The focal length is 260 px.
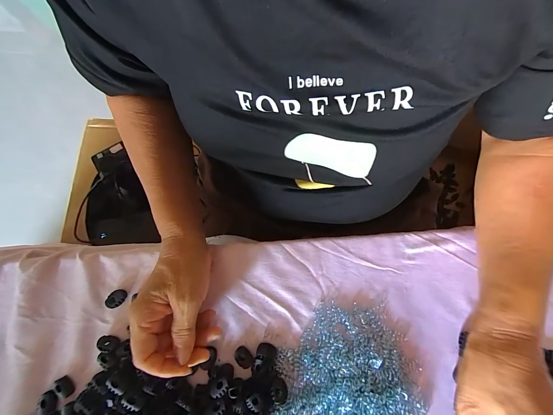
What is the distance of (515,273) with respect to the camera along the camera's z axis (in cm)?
23.3

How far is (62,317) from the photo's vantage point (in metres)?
0.298

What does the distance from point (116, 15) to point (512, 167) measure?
0.366 m

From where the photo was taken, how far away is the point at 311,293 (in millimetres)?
306

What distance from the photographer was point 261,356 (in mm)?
285

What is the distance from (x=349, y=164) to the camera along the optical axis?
0.782ft

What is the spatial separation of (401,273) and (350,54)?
256mm

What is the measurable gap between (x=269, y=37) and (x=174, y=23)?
66 mm

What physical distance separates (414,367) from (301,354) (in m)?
0.126

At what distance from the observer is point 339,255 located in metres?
0.315

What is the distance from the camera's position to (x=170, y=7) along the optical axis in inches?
6.47

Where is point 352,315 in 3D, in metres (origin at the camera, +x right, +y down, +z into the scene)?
(0.088, 0.124, 0.297)

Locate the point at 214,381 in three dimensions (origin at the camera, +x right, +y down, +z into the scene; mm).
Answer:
(-66, 184, 272)

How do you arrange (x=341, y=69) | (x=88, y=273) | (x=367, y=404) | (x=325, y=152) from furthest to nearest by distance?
1. (x=88, y=273)
2. (x=367, y=404)
3. (x=325, y=152)
4. (x=341, y=69)

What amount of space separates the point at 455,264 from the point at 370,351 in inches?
5.82

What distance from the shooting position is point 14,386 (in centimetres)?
28.0

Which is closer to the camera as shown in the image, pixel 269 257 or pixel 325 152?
pixel 325 152

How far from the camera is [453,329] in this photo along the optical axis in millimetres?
297

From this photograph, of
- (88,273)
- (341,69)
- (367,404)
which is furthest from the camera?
(88,273)

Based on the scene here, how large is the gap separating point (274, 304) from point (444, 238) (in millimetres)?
223

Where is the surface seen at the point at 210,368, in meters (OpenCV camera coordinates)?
(-0.073, 0.178, 0.285)

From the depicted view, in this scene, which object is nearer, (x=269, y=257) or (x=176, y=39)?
(x=176, y=39)

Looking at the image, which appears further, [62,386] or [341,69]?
[62,386]
